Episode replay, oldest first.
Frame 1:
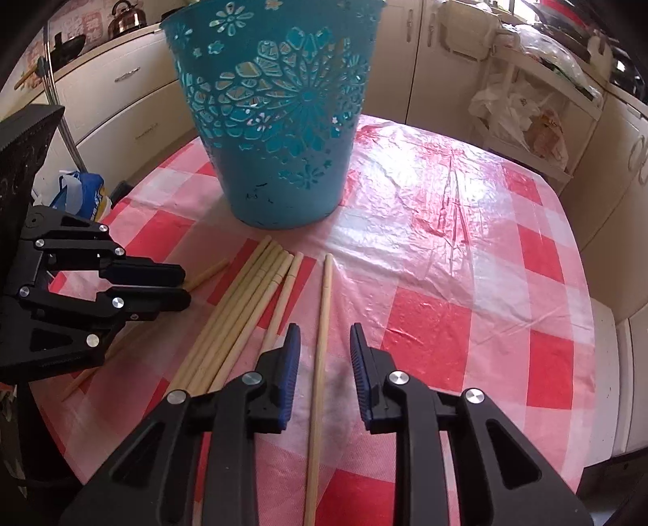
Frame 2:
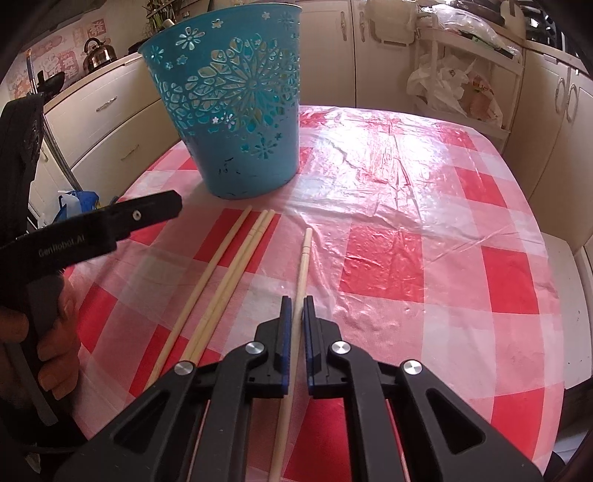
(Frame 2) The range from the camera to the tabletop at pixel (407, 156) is 21.6 cm.
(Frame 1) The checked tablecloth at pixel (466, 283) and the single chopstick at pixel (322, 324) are 10.3 cm apart.
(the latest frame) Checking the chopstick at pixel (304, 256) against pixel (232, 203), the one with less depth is the chopstick at pixel (304, 256).
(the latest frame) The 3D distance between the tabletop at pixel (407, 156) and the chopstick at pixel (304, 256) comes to 17.0 cm.
